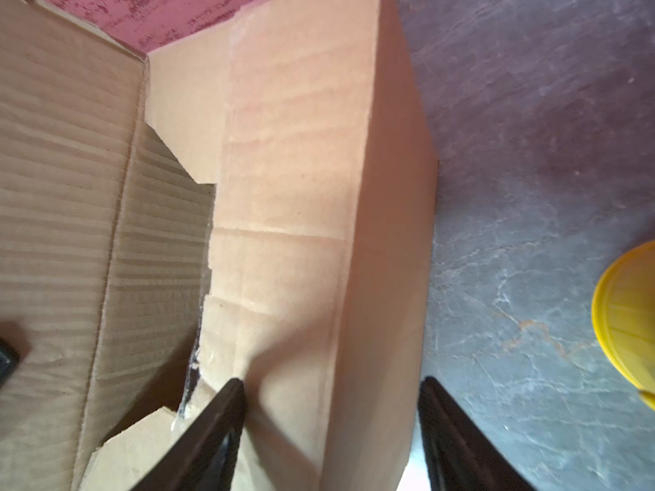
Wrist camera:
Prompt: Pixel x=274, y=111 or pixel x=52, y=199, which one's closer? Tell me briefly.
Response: Pixel x=274, y=111 sits closer.

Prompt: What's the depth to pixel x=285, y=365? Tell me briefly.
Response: 8.8 centimetres, roughly.

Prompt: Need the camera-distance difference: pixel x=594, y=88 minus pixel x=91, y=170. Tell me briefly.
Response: Pixel x=594, y=88 is farther by 3.8 centimetres.

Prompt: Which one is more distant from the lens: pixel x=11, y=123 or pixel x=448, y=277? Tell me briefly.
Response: Pixel x=448, y=277 is farther.

